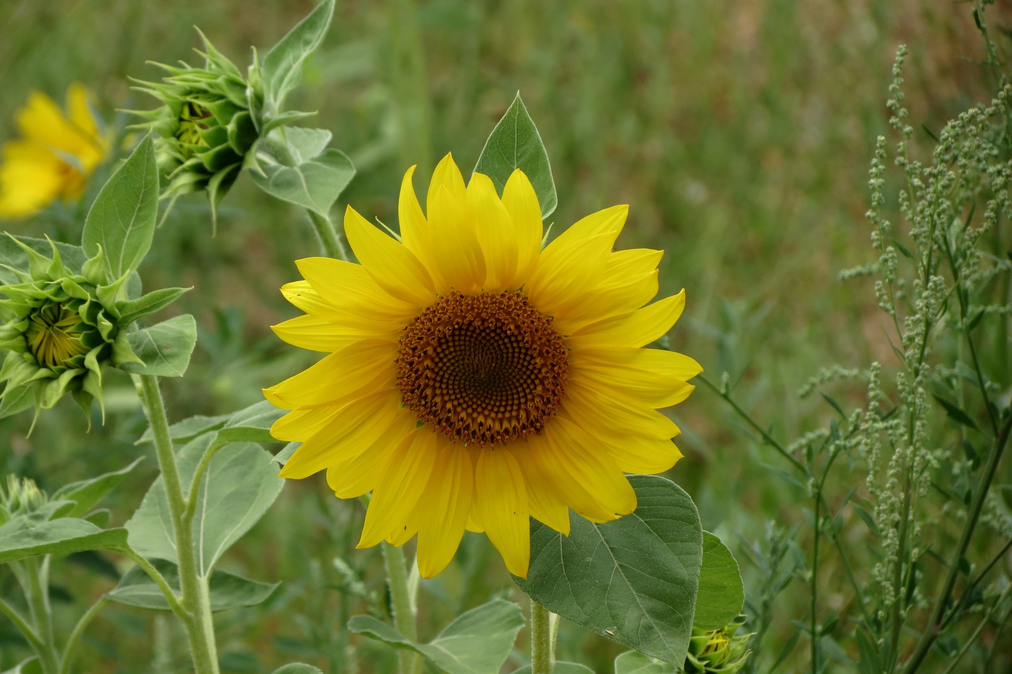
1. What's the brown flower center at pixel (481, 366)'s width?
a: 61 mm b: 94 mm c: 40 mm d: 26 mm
a
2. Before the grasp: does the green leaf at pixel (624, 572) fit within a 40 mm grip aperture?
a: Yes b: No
b
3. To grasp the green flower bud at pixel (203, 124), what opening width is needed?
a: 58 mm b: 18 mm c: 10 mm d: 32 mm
a
